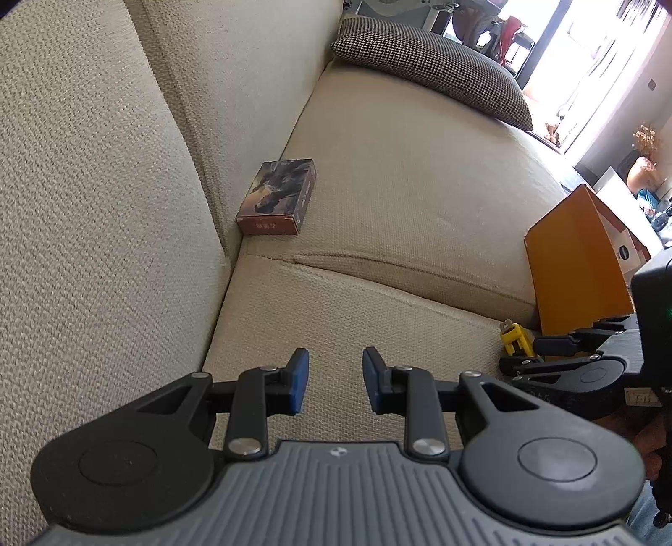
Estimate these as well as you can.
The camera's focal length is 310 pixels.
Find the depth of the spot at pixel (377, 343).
0.243 m
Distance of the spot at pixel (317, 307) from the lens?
0.251 m
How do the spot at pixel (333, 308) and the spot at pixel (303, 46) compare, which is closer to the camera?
the spot at pixel (333, 308)
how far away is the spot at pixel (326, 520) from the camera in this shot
0.042 m
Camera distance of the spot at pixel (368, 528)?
0.040 m
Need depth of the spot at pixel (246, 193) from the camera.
0.290 m
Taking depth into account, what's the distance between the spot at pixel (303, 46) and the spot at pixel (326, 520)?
0.514 m
